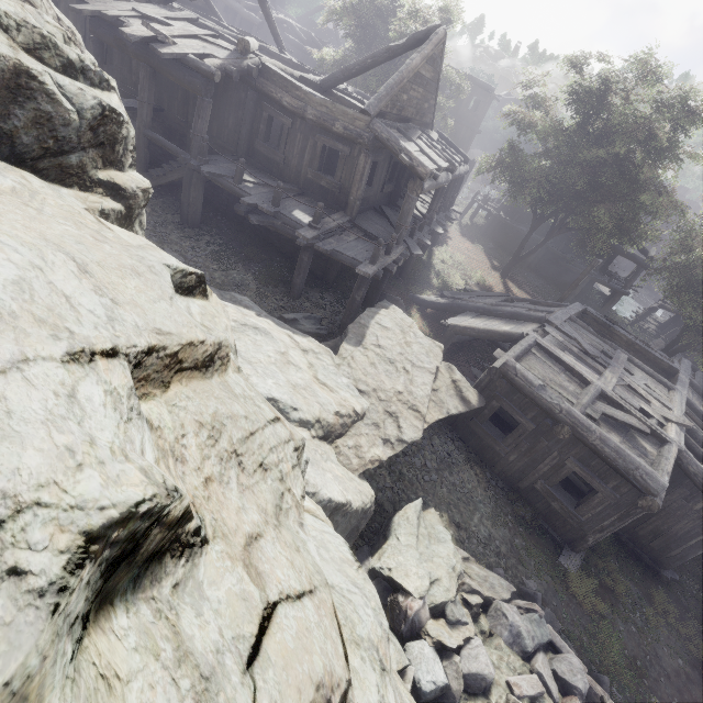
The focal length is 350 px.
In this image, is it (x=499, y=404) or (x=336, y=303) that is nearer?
(x=499, y=404)

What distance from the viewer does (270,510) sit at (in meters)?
2.33

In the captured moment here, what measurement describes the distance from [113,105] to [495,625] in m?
10.5

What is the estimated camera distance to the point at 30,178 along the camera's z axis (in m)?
3.55

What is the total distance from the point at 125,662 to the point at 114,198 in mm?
5728

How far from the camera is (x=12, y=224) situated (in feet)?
7.23

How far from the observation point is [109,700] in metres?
0.99

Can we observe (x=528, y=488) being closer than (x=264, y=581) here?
No

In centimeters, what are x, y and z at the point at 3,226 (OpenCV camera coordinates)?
(-207, -74, 209)

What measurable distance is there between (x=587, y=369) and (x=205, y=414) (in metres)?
11.9

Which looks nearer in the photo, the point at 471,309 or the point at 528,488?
the point at 528,488

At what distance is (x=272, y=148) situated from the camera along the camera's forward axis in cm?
1284

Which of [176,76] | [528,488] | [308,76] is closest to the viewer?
[528,488]

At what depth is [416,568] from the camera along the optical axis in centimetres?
643

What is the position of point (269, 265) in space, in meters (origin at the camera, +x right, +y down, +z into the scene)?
(-3.13, -3.30, 13.45)

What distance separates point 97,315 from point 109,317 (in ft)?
0.21

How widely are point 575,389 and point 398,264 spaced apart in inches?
265

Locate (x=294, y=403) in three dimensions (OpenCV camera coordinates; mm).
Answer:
(-1054, 972, 6547)

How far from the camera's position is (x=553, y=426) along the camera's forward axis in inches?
364

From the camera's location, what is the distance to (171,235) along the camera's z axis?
12102mm

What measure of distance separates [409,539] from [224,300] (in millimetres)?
7171

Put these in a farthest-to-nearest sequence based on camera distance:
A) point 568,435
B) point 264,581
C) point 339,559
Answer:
point 568,435 > point 339,559 > point 264,581

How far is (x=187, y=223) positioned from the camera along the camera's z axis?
1293 cm
